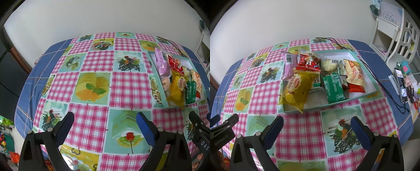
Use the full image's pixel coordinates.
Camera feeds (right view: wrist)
I need to know which is nearer the camera, the red packet located at column 308, row 65 or pixel column 268, row 63.
A. pixel column 268, row 63
B. the red packet located at column 308, row 65
=> B
Who's closer to the camera, the shallow box located at column 354, row 94 or pixel column 294, row 147?
A. pixel column 294, row 147
B. the shallow box located at column 354, row 94
=> A
Find which of the green packet located at column 334, row 89 and the yellow bread packet located at column 295, row 90 lies farther from the camera.
A. the yellow bread packet
B. the green packet
=> B
distance the yellow bread packet located at column 295, row 90 and the green packet located at column 334, row 89
A. 23 mm
B. 46 mm
C. 93 mm
D. 187 mm
=> C
